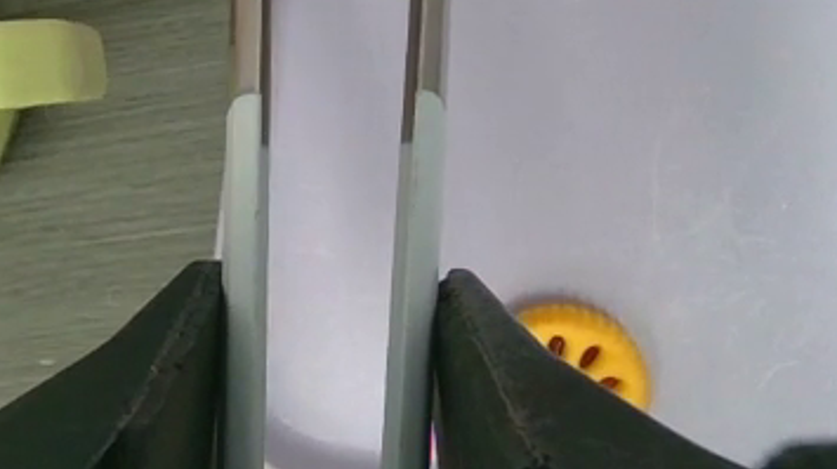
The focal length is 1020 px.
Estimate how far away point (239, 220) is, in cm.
13.0
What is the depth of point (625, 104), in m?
0.257
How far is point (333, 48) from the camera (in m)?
0.265
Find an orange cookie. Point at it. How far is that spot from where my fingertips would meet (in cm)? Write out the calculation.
Where the fingertips would meet: at (325, 290), depth: about 14.9 cm
Orange cookie: at (576, 331), depth: about 25.7 cm
Ahead = object depth - fingertip depth = 25.7 - 14.9 = 10.8 cm
Right of the fingertips: about 6.1 cm
Down from the fingertips: about 2.4 cm
Total distance = sqrt(ahead^2 + right^2 + down^2) = sqrt(10.8^2 + 6.1^2 + 2.4^2) = 12.6 cm
